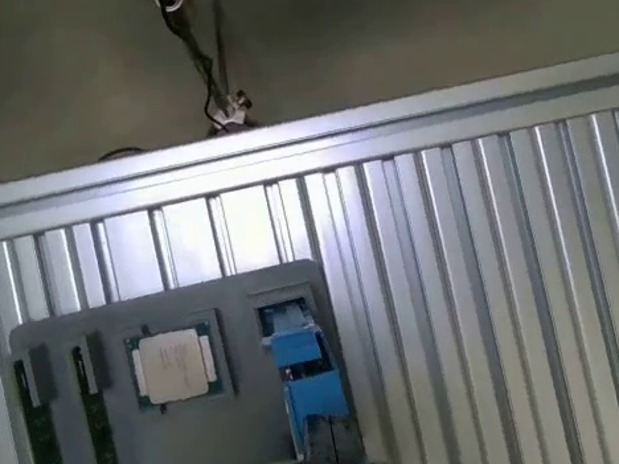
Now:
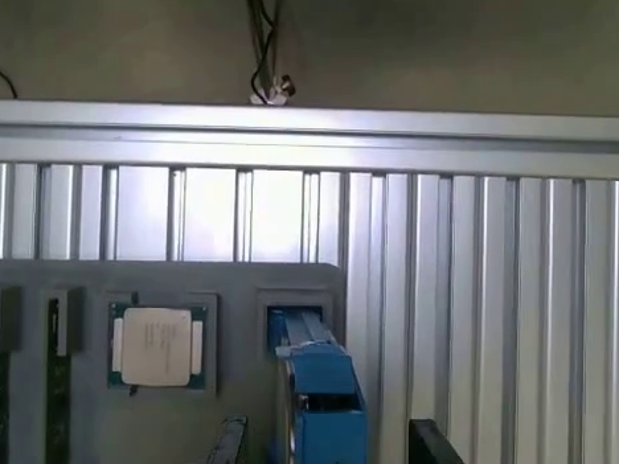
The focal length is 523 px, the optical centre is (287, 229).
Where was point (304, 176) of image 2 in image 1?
[265, 188]
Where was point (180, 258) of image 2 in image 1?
[176, 285]
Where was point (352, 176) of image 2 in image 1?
[306, 178]
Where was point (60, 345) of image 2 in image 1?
[90, 385]
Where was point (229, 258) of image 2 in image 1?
[218, 275]
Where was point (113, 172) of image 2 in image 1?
[99, 225]
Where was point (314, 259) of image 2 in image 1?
[291, 258]
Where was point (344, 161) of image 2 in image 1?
[295, 168]
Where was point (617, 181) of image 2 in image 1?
[536, 127]
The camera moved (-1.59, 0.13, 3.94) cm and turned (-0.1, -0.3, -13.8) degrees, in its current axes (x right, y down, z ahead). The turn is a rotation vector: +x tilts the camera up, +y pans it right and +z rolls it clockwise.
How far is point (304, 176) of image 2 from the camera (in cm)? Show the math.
In image 1: (265, 188)
Lens distortion: small
Corrected for the turn = (265, 188) rotated by (0.1, 0.3, 13.8) degrees = (278, 183)
Disparity in x = 278 - 304 = -26 px
Pixels from centre = 278 - 287 = -9 px
Depth = (focal length * move right - pixels from centre * move ahead) / disparity = (523 * (-1.59) - (-9) * 3.94) / (-26) = (-831.57 - (-35.46)) / (-26) = -796.11 / (-26) = 30.6 cm
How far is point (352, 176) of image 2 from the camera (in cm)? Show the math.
In image 1: (306, 178)
Lens distortion: small
Corrected for the turn = (306, 178) rotated by (0.1, 0.3, 13.8) degrees = (320, 183)
Disparity in x = 320 - 352 = -32 px
Pixels from centre = 320 - 287 = 33 px
Depth = (focal length * move right - pixels from centre * move ahead) / disparity = (523 * (-1.59) - 33 * 3.94) / (-32) = (-831.57 - 130.02) / (-32) = -961.59 / (-32) = 30.0 cm
